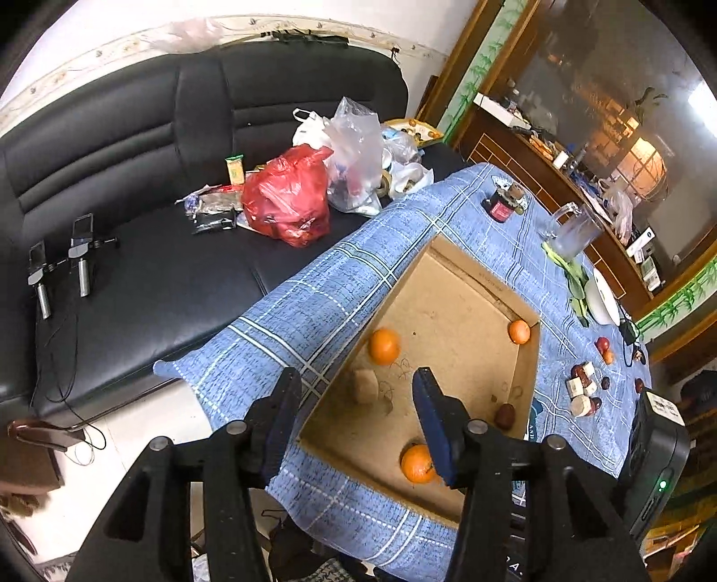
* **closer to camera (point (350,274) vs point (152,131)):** point (350,274)
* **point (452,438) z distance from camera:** 71 mm
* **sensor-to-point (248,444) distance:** 74 mm
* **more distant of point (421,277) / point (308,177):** point (308,177)
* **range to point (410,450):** 210 mm
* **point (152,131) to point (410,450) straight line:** 967 mm
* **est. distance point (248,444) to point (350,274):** 245 mm
